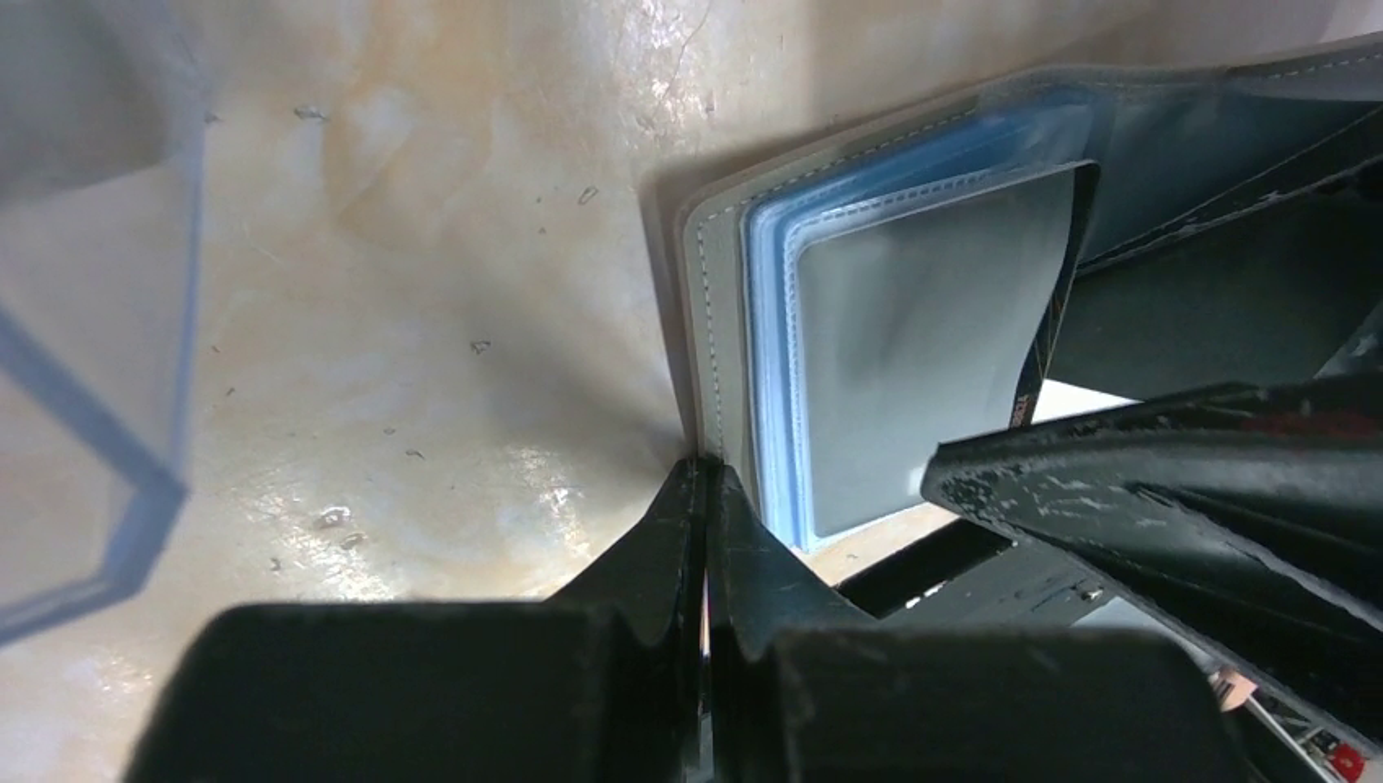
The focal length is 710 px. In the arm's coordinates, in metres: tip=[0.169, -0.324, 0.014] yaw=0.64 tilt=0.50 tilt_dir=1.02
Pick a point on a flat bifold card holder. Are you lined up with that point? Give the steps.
Flat bifold card holder: at (715, 278)
Where the gripper would land: (695, 471)
Gap right in the picture ~ 0.003 m
Gap up in the picture ~ 0.049 m
Picture right, in the arm's axes = (cos(yaw), sin(yaw)) = (cos(0.64), sin(0.64)) = (0.802, 0.597)
Picture up, in the arm's axes = (-sin(yaw), cos(yaw)) = (-0.597, 0.802)
Move = gap right * picture right + gap up * picture up = 0.003 * (0.802, 0.597) + 0.049 * (-0.597, 0.802) = (-0.027, 0.041) m
Goal = tip + move = (0.169, -0.324) + (-0.027, 0.041) = (0.142, -0.283) m
Length of the move = sqrt((-0.027)**2 + 0.041**2) = 0.049 m
Lined up (within 0.02 m)? 0.049 >= 0.02, so no
